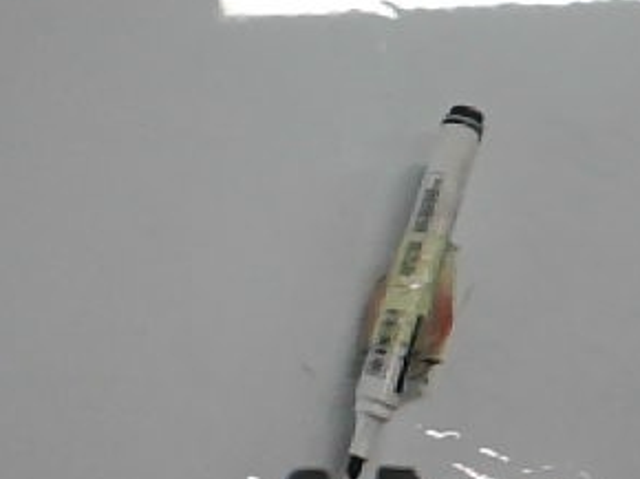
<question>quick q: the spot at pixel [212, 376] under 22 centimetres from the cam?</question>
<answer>no</answer>
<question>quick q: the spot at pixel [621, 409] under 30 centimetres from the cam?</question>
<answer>no</answer>
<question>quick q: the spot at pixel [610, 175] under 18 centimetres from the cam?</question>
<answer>no</answer>
